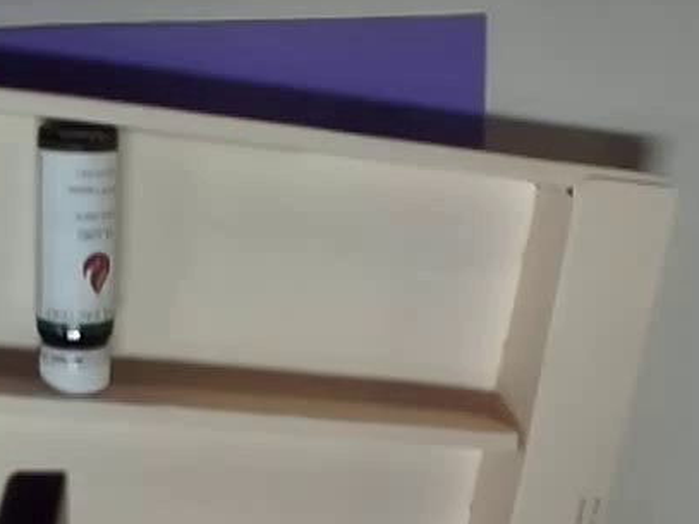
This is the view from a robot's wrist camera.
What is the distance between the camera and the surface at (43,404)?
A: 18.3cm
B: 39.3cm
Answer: B
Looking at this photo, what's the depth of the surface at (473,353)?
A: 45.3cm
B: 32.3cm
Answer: A
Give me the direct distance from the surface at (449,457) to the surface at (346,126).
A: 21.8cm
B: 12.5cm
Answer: B
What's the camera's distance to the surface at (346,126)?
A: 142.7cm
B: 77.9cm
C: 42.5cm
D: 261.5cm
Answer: C
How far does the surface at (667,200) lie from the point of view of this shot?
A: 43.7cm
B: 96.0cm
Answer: A
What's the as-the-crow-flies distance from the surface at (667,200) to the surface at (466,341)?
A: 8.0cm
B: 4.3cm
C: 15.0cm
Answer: A
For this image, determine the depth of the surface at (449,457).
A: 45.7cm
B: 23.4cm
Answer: A
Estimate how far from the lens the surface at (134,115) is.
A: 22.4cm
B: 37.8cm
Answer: B
